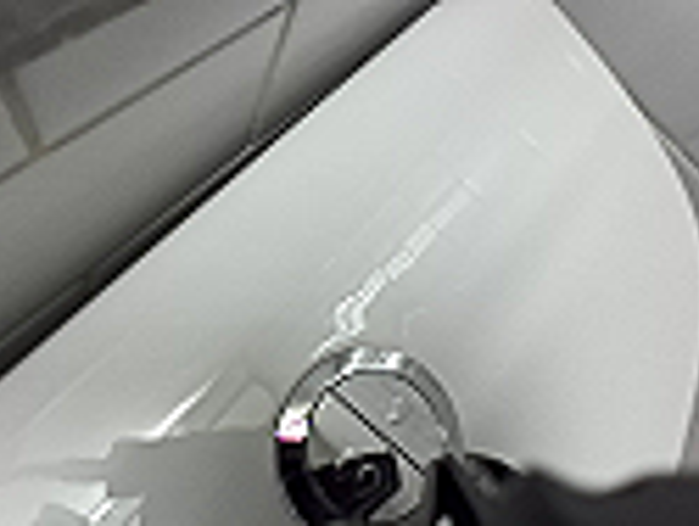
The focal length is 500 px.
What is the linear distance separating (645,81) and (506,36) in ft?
0.285

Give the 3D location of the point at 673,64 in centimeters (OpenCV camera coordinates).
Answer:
(17.0, -10.4, 26.0)

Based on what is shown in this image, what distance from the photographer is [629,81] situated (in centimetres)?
28.4

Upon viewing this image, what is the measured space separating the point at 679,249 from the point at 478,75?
0.418 ft

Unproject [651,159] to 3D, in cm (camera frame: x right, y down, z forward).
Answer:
(15.4, -5.3, 25.3)

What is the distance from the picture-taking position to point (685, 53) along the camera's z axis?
253mm

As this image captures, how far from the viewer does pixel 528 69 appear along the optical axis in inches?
10.14

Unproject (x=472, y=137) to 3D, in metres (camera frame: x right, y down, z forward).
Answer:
(0.063, -0.065, 0.258)

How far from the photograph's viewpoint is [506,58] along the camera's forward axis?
0.255m

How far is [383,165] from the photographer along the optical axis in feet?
0.815

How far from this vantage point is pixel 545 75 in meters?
0.260

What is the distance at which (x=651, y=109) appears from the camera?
0.923 ft

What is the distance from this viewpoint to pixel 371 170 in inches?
9.74

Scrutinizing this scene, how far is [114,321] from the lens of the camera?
0.193 metres
